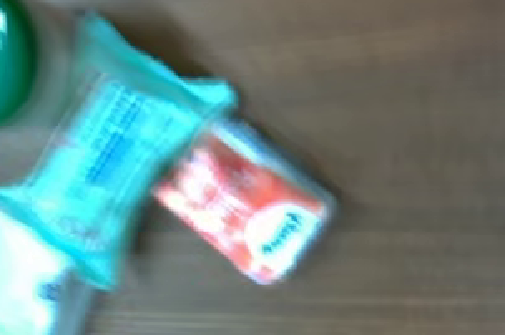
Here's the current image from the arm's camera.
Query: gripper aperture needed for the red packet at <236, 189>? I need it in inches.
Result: about 2.8 in
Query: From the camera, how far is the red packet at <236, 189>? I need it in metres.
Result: about 0.254 m
